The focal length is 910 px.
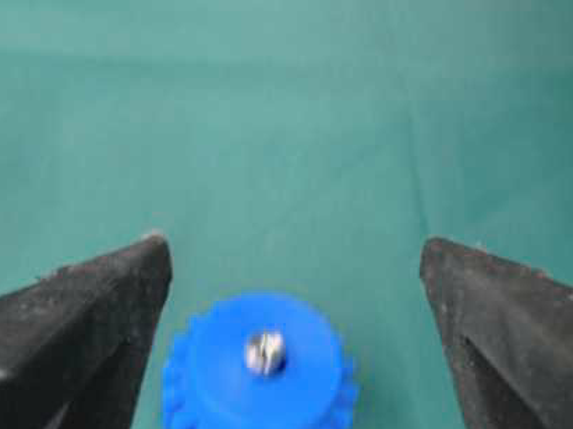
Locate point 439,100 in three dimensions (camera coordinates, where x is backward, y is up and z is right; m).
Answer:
(-0.426, 0.053, 0.072)

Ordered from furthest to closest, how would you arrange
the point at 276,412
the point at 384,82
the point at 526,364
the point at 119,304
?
the point at 384,82
the point at 276,412
the point at 119,304
the point at 526,364

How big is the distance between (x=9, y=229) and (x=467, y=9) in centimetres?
25.5

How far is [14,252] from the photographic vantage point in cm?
34.8

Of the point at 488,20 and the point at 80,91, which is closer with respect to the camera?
the point at 80,91

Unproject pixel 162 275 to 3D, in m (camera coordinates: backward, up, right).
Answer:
(-0.151, -0.010, -0.021)

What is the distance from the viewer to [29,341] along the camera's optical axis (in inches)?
3.92

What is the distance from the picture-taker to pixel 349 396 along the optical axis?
0.299m

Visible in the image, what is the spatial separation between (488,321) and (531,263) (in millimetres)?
271

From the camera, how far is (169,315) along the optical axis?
13.46 inches

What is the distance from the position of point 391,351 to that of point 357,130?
0.361 ft

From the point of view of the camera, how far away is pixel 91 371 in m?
0.116

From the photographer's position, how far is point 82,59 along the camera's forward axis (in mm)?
410

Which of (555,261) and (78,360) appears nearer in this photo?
(78,360)

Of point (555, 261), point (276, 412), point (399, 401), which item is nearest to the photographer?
point (276, 412)

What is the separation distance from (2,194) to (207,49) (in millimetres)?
119

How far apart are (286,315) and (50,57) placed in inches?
7.22

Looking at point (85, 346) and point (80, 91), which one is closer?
point (85, 346)

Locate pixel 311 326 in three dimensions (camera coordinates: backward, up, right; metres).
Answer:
(-0.298, -0.037, 0.008)

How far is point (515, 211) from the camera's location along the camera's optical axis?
0.394 meters

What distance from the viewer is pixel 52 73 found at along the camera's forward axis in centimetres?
40.2

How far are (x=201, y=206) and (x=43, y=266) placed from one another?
67 mm

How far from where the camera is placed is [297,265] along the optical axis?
1.190 feet
